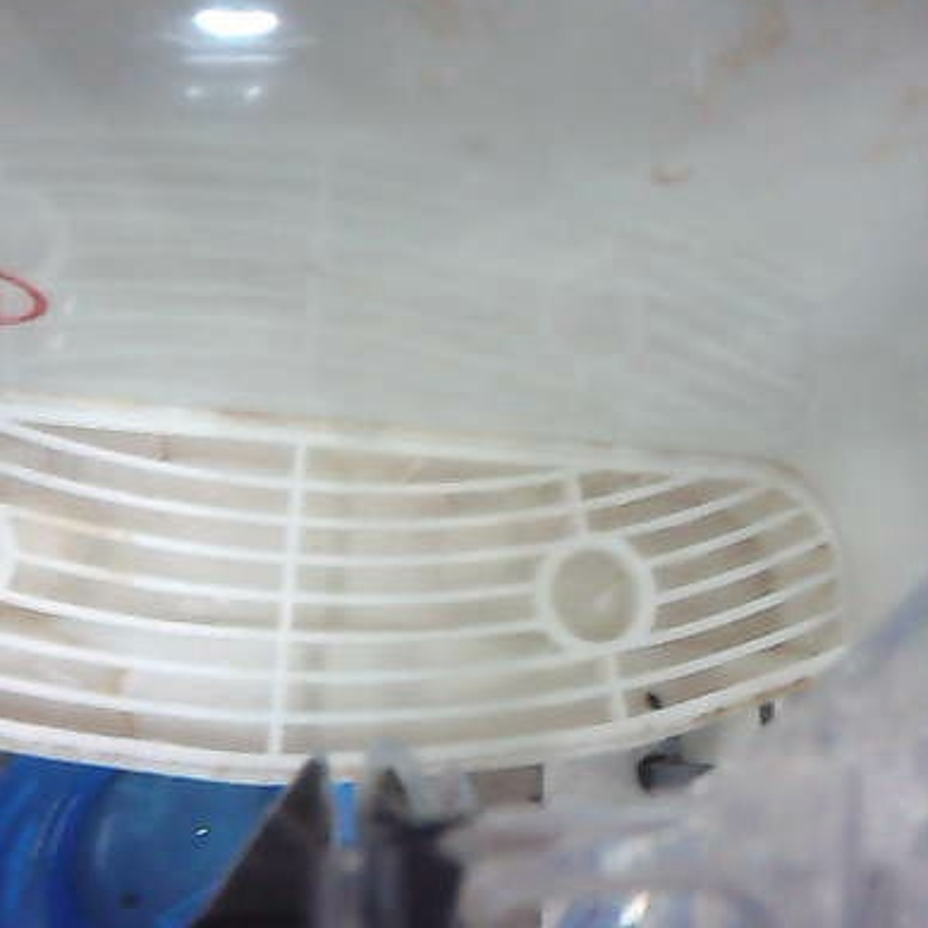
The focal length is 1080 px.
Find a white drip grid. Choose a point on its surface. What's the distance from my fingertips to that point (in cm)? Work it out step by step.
Where the fingertips would meet: pixel (335, 792), depth: about 9.5 cm
White drip grid: pixel (304, 572), depth: about 20.5 cm
Ahead = object depth - fingertip depth = 20.5 - 9.5 = 11.0 cm
Right of the fingertips: about -1.6 cm
Down from the fingertips: about 0.3 cm
Straight-line distance = sqrt(ahead^2 + right^2 + down^2) = sqrt(11.0^2 + (-1.6)^2 + 0.3^2) = 11.1 cm
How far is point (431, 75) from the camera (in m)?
0.099
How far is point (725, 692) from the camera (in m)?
0.214
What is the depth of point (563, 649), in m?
0.210
